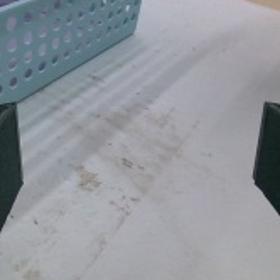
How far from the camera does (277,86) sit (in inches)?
14.23

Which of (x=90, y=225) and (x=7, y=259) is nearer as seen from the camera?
(x=7, y=259)

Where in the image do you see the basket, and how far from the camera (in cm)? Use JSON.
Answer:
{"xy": [2, 48], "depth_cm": 23.4}

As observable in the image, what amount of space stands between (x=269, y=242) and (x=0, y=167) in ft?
0.594

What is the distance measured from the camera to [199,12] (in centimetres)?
47.8

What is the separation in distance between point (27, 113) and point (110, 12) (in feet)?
0.426

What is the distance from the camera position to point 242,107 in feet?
1.069

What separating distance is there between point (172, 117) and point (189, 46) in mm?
135

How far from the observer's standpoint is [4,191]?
0.092 metres

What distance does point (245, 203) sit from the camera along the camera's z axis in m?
0.243

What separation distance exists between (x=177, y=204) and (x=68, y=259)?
0.076m

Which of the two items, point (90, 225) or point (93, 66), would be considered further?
point (93, 66)

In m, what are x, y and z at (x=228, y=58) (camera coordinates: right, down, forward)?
(0.092, -0.086, 0.392)

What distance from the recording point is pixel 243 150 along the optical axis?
28.2cm

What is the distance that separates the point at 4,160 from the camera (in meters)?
0.092

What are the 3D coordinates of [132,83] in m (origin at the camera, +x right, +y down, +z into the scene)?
(-0.007, -0.051, 0.328)

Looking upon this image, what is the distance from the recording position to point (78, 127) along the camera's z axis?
272 mm

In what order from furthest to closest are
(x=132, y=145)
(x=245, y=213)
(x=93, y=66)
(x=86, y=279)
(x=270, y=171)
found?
1. (x=93, y=66)
2. (x=132, y=145)
3. (x=245, y=213)
4. (x=86, y=279)
5. (x=270, y=171)
